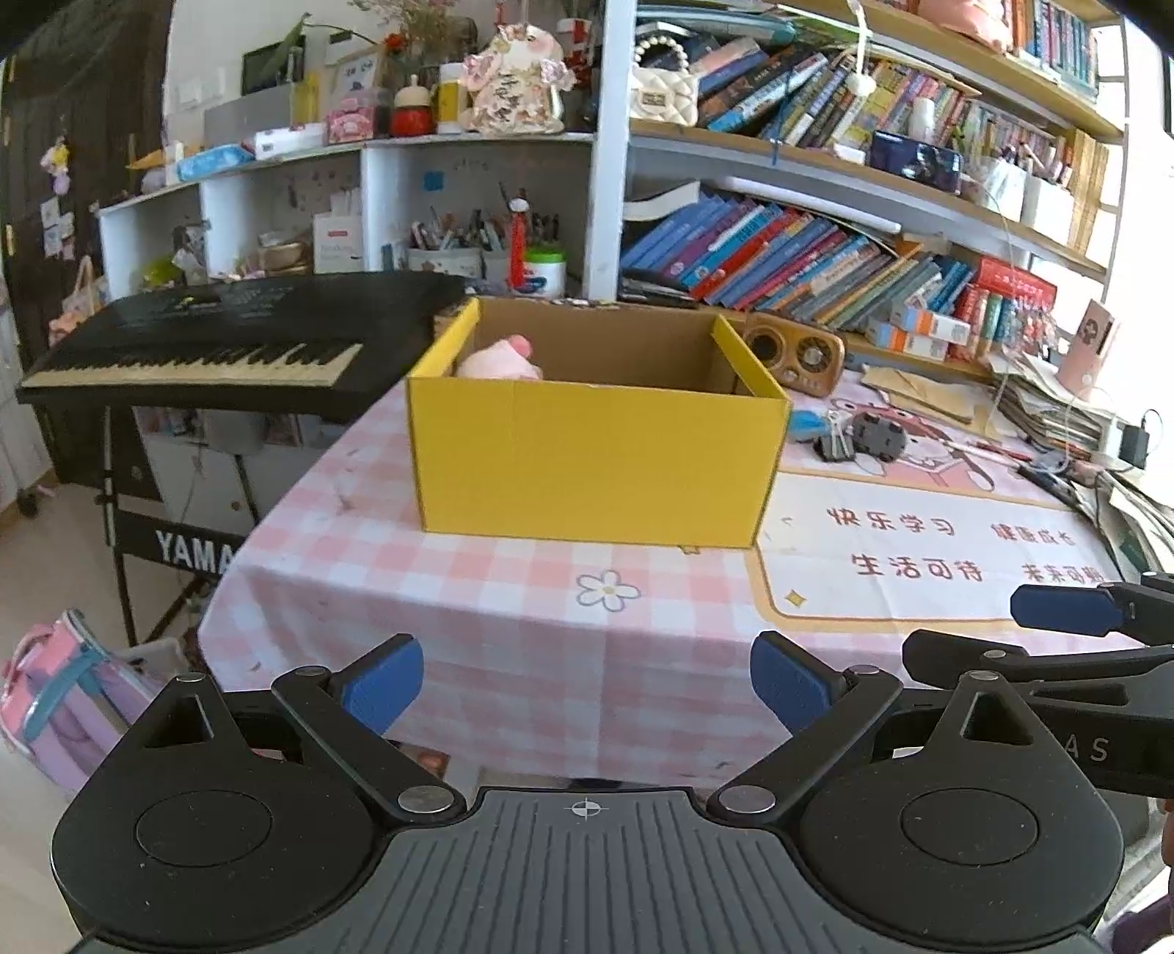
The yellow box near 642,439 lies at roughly 0.33 m from the camera.
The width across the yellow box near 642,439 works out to 0.24 m.
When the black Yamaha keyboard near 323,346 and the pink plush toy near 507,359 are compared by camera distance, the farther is the black Yamaha keyboard.
